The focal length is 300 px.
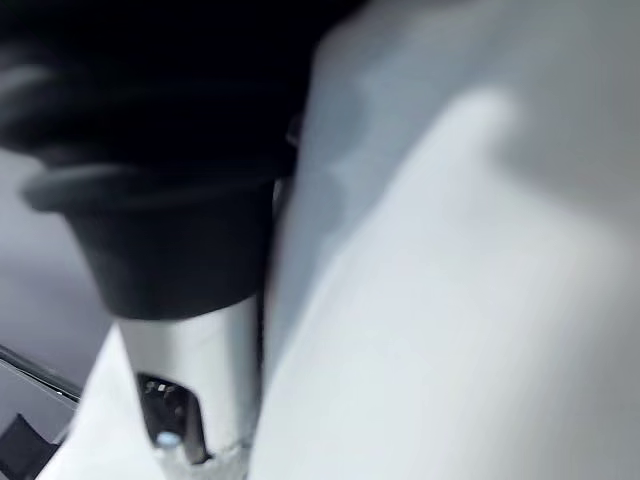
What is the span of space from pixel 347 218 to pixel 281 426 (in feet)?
0.16

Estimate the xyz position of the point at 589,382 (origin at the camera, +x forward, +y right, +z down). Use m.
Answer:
(0.051, 0.048, 0.023)

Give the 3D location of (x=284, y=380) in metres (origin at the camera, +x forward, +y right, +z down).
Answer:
(0.068, -0.006, 0.029)

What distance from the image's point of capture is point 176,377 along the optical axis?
0.07 metres

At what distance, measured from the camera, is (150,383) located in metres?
0.07

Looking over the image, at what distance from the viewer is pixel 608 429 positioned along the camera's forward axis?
55mm

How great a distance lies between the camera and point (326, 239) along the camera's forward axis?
0.06m

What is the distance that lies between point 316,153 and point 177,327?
1.84 inches

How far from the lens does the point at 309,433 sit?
0.06 metres

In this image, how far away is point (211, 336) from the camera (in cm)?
6.5

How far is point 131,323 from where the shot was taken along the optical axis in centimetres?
6.4

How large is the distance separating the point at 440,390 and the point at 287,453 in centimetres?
3.6

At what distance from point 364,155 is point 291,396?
0.05 metres

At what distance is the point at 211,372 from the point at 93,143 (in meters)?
0.05

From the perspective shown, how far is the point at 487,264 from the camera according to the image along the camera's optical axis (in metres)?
0.05

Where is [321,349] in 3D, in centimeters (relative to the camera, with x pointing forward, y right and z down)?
(6.2, 0.2, 2.0)

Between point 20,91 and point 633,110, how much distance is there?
0.12 m

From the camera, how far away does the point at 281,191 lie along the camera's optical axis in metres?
0.07
